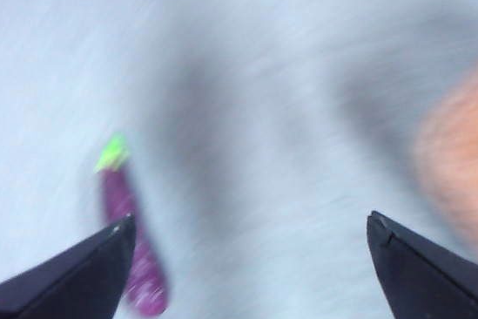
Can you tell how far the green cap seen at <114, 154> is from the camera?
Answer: About 41.4 cm
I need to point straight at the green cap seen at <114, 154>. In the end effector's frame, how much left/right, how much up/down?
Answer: Left 14.5 cm, down 8.2 cm
